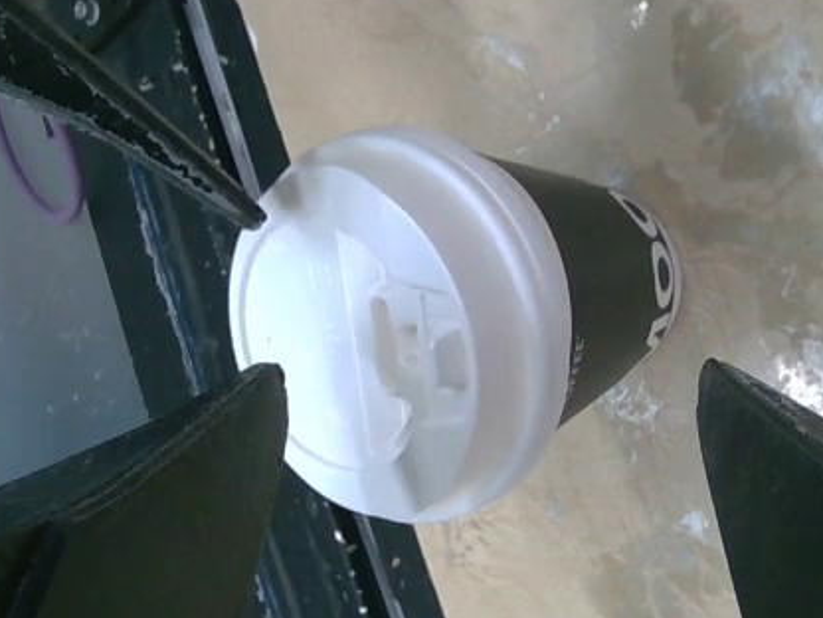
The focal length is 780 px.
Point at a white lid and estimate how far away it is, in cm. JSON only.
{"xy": [398, 282], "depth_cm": 15.1}
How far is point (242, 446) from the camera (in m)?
0.122
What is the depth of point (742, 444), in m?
0.120
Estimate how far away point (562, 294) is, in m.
0.159
